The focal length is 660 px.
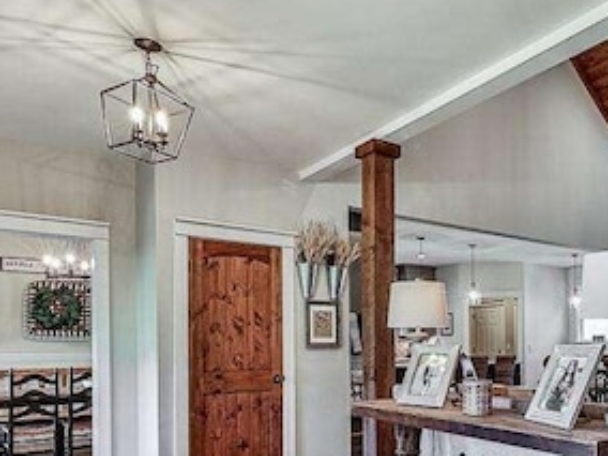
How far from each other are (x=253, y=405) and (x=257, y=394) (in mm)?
86

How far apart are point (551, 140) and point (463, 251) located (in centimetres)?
214

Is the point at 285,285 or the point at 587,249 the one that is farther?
the point at 587,249

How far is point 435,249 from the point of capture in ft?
29.2

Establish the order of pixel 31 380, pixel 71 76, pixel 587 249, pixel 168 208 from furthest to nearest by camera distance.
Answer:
pixel 587 249 > pixel 31 380 > pixel 168 208 > pixel 71 76

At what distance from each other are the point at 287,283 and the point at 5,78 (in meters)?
2.55

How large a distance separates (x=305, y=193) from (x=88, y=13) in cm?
286

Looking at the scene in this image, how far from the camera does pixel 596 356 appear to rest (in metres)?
2.64

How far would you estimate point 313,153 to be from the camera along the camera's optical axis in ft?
16.3

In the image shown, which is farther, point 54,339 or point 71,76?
point 54,339

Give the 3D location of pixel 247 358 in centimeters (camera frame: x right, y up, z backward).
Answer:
(-42, -102, -513)

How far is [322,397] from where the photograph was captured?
17.8 ft

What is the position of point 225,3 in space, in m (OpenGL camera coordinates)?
(-0.31, 0.93, -2.80)

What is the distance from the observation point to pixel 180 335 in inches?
191

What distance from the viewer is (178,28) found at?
10.0 ft

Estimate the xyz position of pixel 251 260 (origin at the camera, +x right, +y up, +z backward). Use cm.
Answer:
(-40, -26, -525)

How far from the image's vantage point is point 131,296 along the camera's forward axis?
5.30 metres

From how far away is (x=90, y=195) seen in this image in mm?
5233

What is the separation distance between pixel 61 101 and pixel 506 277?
26.9 ft

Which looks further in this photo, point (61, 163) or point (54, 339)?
point (54, 339)

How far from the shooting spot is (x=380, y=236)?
434 cm

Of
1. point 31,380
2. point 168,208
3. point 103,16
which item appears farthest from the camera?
point 31,380

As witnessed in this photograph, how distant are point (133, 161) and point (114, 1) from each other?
2689 mm
